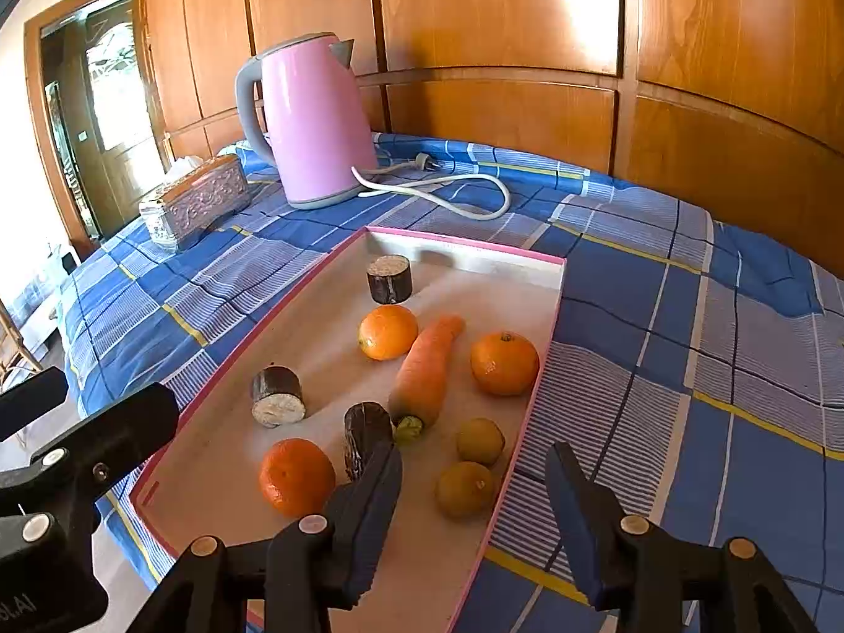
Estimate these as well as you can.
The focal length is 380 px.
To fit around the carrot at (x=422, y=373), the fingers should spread 2.8 cm.
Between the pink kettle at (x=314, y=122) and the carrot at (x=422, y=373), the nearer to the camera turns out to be the carrot.
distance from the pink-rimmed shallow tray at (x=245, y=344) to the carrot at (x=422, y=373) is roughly 12.8 cm
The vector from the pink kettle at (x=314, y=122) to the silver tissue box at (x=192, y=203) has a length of 23.6 cm.
